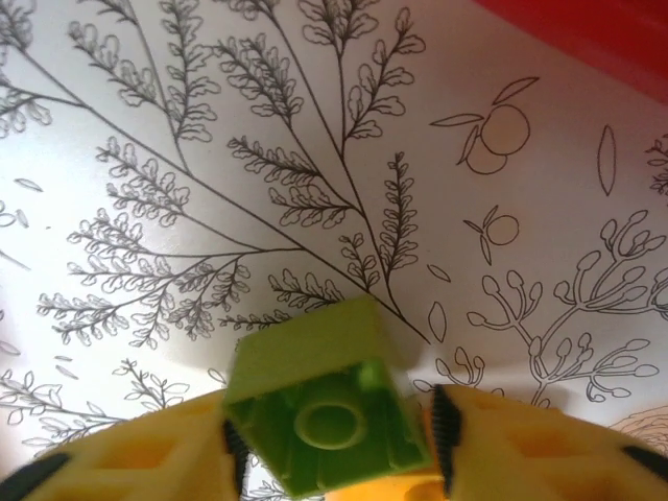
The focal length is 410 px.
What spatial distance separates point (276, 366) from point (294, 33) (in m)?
0.060

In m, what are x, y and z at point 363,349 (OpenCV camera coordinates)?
(0.005, 0.018, 0.074)

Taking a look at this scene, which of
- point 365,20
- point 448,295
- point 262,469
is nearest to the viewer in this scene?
point 365,20

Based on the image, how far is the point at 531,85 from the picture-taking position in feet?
0.237

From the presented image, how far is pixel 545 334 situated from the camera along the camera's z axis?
0.096m

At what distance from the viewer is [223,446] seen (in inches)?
2.94

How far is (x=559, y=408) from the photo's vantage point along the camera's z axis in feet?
0.351

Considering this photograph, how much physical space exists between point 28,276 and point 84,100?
4.3cm

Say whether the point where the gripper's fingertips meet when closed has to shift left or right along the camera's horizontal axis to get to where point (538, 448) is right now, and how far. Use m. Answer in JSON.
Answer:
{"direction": "right", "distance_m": 0.034}

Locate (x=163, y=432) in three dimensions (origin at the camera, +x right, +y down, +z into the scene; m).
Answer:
(-0.030, 0.031, 0.070)

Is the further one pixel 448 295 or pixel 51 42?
pixel 448 295

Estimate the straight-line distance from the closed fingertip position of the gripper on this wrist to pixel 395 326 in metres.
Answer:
0.022

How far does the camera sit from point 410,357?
9.9 centimetres

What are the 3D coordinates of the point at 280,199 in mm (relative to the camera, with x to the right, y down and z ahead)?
(-11, -10, 81)

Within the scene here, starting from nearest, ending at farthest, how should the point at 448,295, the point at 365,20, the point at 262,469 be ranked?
the point at 365,20, the point at 448,295, the point at 262,469

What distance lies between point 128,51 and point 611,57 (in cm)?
8.3

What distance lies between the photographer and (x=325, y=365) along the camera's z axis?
74mm

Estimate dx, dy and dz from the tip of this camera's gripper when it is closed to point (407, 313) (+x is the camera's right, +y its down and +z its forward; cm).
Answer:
(1.5, -2.1, 0.0)

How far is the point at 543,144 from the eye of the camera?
7.7cm

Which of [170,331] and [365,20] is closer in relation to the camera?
[365,20]

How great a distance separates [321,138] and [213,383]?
0.067 metres

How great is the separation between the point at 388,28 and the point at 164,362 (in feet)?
0.290

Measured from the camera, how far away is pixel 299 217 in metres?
0.083

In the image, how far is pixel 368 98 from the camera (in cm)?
7.3

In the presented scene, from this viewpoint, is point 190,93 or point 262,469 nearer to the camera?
point 190,93

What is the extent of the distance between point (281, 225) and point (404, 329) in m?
0.038

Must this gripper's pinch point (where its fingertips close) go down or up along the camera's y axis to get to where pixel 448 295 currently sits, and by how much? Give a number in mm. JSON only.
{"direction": "up", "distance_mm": 25}
